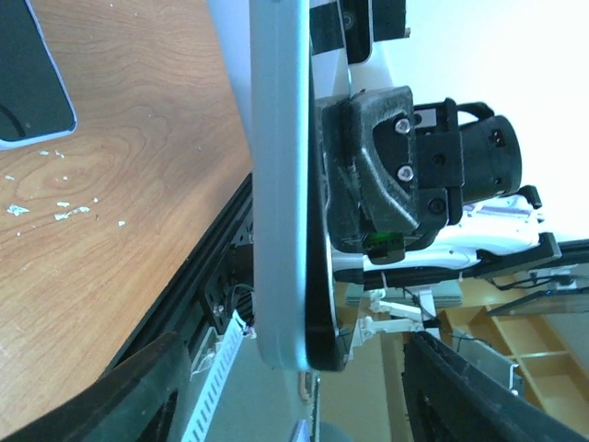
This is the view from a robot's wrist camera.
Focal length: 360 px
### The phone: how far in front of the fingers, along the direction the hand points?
15.9 cm

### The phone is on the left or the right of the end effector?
left

